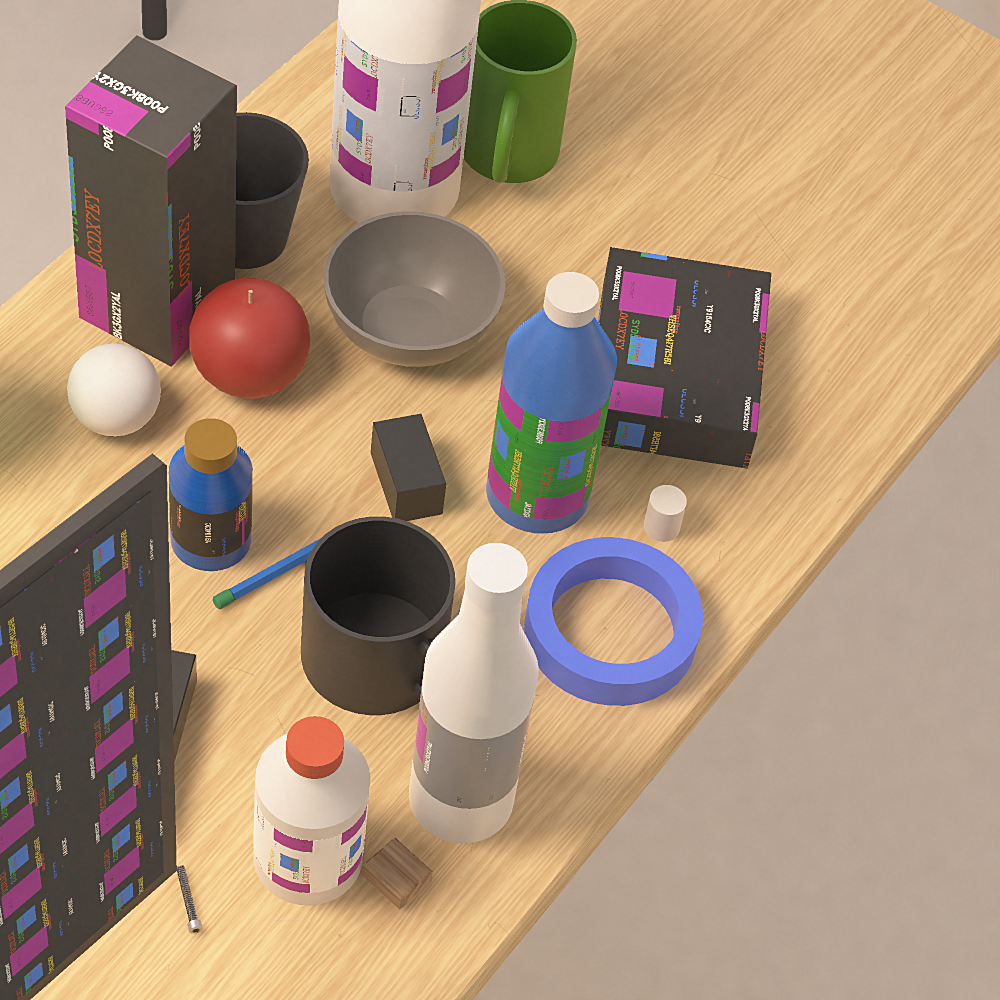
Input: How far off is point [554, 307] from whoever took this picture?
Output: 4.7 feet
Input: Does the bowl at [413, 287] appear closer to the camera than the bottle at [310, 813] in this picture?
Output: no
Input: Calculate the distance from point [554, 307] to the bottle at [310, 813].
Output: 1.0 feet
